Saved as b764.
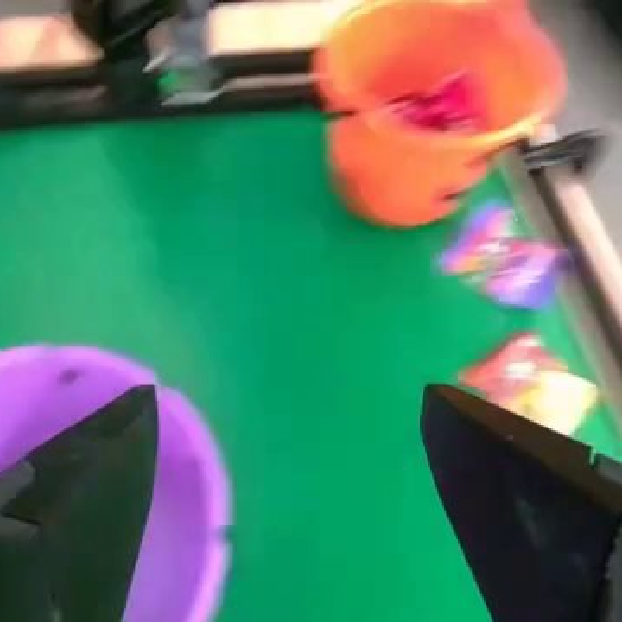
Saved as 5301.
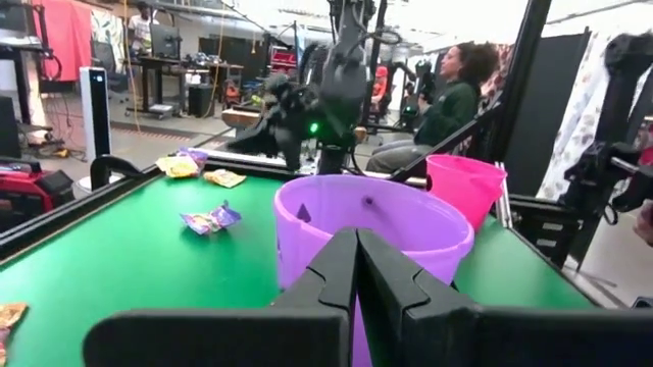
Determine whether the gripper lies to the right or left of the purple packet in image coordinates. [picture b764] left
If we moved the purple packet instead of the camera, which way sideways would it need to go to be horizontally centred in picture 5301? right
